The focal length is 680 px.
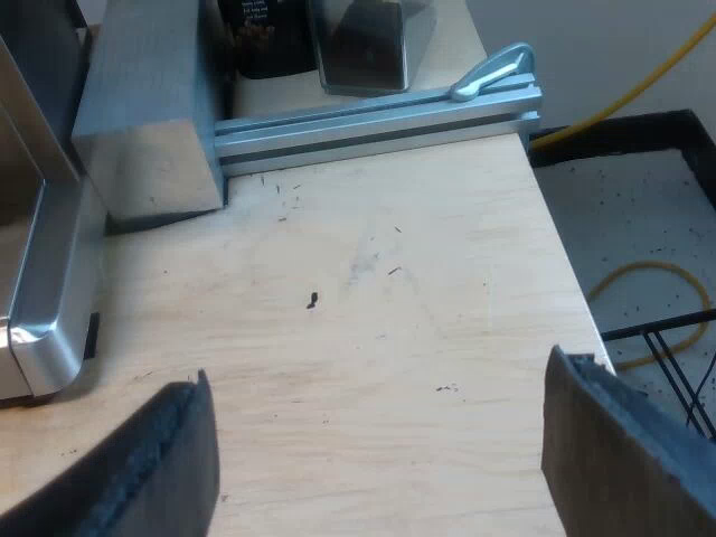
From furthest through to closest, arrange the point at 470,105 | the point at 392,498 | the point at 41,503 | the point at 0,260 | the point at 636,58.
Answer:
the point at 636,58
the point at 470,105
the point at 0,260
the point at 392,498
the point at 41,503

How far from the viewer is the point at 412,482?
0.348 metres

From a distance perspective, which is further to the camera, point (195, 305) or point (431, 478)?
point (195, 305)

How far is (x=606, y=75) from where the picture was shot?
4.539 feet

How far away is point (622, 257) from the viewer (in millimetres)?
1440

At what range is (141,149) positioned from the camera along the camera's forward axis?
44.8 centimetres

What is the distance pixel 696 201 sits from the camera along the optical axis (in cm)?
151.5

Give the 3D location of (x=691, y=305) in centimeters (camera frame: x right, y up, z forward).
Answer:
(63.0, -5.0, 134.2)

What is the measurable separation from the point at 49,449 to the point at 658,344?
3.844 feet

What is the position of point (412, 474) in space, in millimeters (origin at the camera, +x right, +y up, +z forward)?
(23, -100, 351)

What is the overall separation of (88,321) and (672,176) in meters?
1.468

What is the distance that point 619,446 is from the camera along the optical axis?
3.56 inches

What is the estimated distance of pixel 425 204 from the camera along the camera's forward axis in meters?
0.482

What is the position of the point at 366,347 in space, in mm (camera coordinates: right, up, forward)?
(-1, -40, 408)

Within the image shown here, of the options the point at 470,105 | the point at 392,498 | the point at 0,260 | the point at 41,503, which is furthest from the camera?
the point at 470,105

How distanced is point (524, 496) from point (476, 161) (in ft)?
0.842

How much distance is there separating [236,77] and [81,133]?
192mm

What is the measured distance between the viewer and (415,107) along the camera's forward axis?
50.3cm

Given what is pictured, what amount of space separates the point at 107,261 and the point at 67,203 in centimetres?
5.8

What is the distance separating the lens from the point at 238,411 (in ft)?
1.277

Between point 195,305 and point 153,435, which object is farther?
point 195,305

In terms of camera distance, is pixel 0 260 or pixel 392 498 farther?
pixel 0 260

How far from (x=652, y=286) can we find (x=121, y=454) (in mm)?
1430
